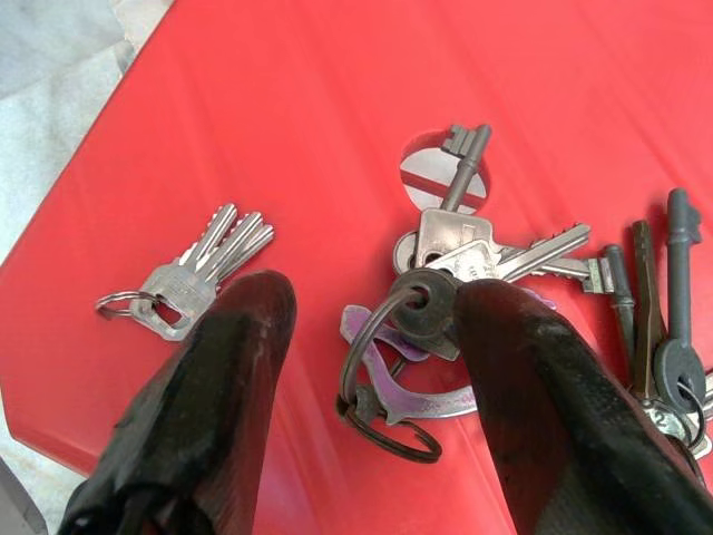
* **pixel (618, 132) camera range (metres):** 0.148
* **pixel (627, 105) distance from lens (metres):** 0.150
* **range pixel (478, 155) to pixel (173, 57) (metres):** 0.125
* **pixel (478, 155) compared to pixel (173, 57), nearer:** pixel (478, 155)
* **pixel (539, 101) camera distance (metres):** 0.154
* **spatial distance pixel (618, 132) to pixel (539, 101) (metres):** 0.028
